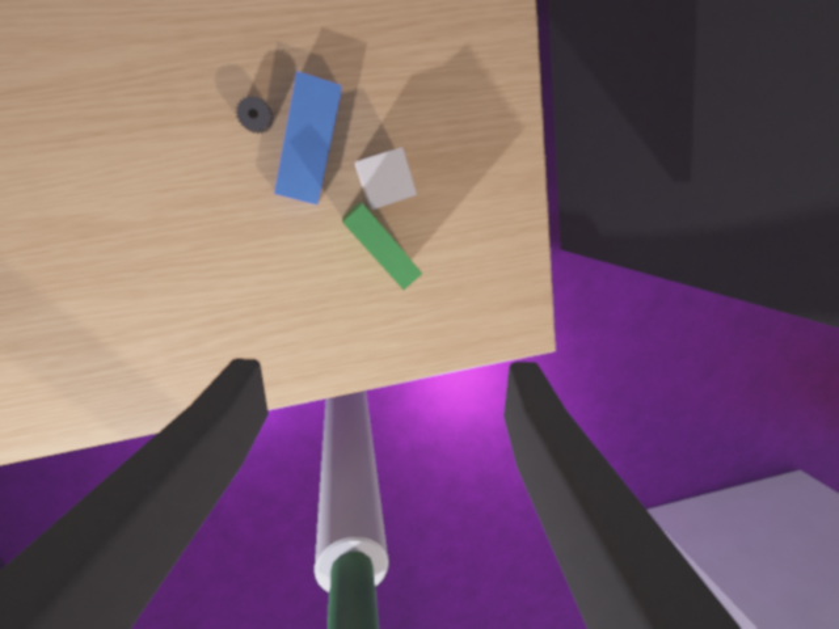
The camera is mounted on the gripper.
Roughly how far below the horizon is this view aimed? 72 degrees.
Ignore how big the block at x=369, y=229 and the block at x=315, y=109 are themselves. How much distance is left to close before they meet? 0.03 metres.
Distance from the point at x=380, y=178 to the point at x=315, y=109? 0.09 metres.
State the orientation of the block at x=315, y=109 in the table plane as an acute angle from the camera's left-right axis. 75 degrees.
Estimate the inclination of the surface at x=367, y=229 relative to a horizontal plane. 0 degrees.
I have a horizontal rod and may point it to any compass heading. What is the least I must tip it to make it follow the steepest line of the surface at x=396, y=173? 0 degrees.
